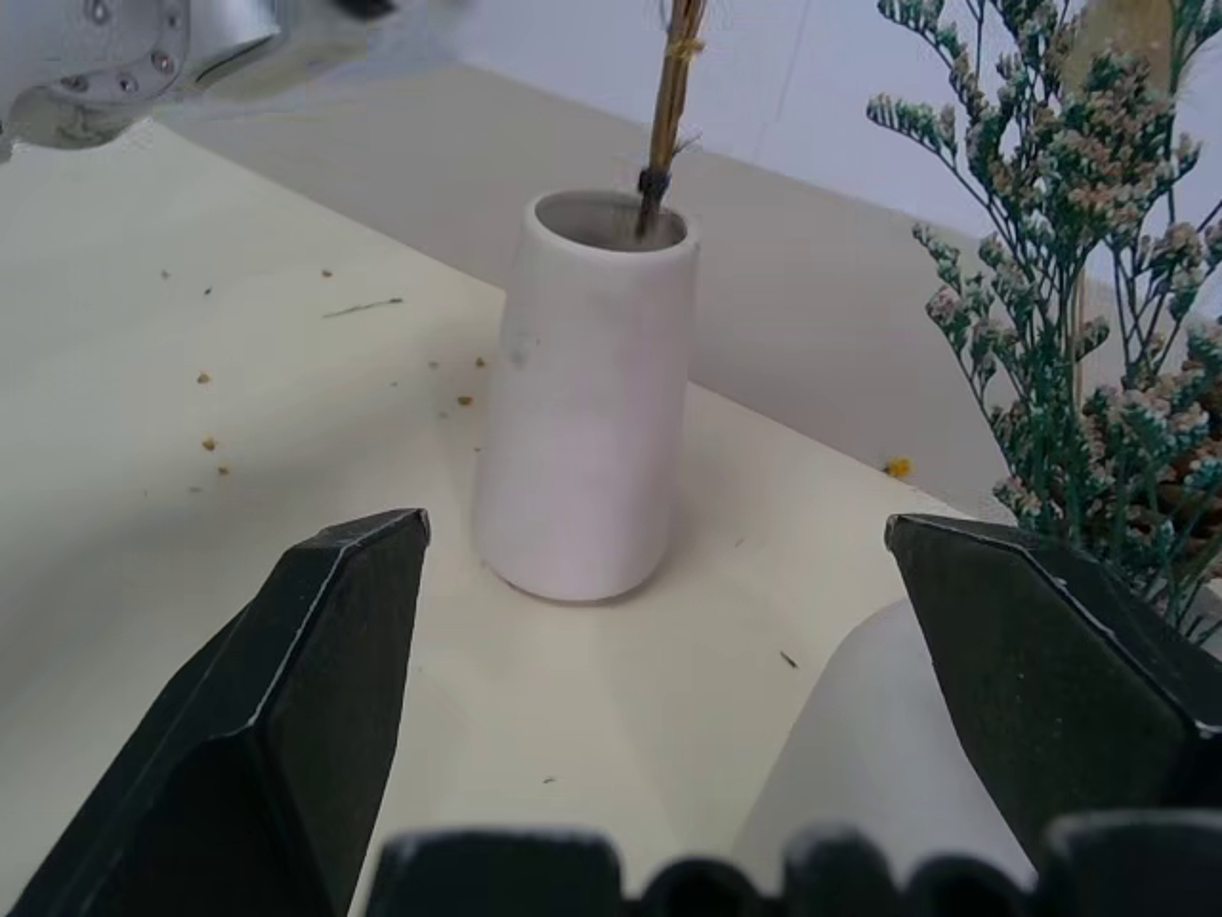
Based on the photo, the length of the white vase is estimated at 0.15 meters.
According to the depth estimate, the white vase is 0.26 meters from the camera.
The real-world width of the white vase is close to 0.07 meters.
